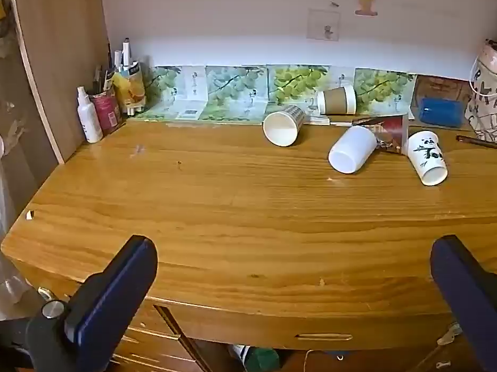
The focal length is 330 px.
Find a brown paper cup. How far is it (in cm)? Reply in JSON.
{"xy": [336, 100], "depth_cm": 72.1}
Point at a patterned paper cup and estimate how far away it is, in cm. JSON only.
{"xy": [283, 125], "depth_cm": 63.7}
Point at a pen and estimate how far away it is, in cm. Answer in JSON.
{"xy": [478, 141], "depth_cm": 66.4}
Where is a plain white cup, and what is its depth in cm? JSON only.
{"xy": [352, 148], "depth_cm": 56.4}
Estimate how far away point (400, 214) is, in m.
0.500
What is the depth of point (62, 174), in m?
0.555
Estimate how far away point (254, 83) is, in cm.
77.5
